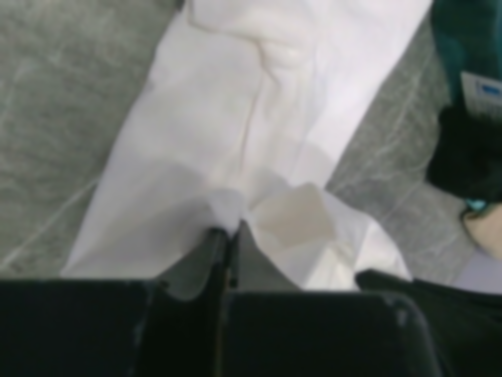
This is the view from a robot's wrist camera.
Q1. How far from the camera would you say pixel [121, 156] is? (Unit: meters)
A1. roughly 0.208 meters

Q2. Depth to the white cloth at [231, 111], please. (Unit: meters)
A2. roughly 0.234 meters

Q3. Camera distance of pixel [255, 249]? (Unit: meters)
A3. roughly 0.105 meters

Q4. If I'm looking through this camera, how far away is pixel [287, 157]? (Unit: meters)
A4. roughly 0.270 meters

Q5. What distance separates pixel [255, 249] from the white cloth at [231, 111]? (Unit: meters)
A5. roughly 0.150 meters

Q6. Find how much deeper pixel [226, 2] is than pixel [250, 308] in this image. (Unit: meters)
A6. roughly 0.167 meters

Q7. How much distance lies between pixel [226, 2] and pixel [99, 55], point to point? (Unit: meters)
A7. roughly 0.084 meters

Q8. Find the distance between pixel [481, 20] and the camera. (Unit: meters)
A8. roughly 0.283 meters

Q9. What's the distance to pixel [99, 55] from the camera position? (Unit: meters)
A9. roughly 0.184 meters

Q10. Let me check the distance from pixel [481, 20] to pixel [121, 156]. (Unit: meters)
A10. roughly 0.322 meters

